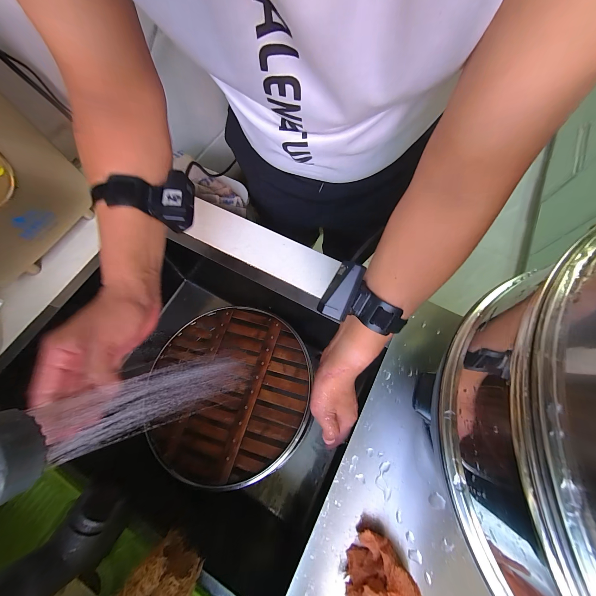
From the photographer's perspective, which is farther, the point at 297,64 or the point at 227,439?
the point at 227,439

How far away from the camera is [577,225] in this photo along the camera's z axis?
1001mm

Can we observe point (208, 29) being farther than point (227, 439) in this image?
No

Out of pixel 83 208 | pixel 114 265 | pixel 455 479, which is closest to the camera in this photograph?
pixel 455 479

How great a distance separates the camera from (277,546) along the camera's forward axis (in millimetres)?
442

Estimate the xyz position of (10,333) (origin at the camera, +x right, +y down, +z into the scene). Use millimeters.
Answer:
(-466, 57, 405)

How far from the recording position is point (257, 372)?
1.547 feet

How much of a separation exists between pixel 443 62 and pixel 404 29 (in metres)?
0.04

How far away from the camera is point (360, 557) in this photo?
0.954ft

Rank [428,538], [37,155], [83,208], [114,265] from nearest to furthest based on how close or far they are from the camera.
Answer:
[114,265]
[428,538]
[37,155]
[83,208]

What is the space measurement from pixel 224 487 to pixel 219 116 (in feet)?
3.41

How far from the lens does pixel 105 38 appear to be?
21.3cm

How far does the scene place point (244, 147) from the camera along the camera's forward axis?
49.3 cm

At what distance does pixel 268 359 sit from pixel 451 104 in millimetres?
432

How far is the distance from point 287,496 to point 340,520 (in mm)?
220

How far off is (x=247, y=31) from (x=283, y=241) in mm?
293

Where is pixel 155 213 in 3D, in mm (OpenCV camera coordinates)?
(-166, -99, 291)

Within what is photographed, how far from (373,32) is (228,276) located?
59.7 cm

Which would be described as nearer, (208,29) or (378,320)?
(208,29)

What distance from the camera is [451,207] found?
220 mm

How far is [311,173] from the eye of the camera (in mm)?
360

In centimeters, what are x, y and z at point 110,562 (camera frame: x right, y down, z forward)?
(-21.7, 30.6, 29.0)

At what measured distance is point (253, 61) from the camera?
19.7 cm
